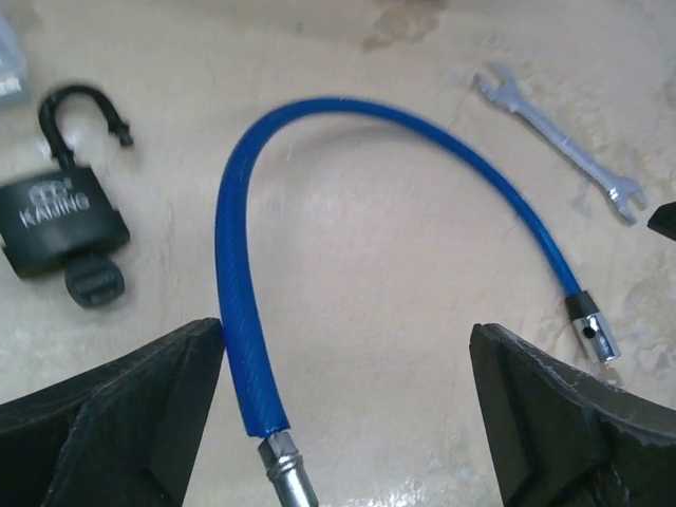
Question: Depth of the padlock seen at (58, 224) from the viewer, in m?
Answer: 0.248 meters

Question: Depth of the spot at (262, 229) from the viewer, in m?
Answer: 0.313 meters

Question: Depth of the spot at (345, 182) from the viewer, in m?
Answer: 0.342 meters

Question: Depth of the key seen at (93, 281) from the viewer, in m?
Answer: 0.254 meters

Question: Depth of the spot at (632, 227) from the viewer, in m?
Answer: 0.440 meters

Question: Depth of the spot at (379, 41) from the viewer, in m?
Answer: 0.384 meters

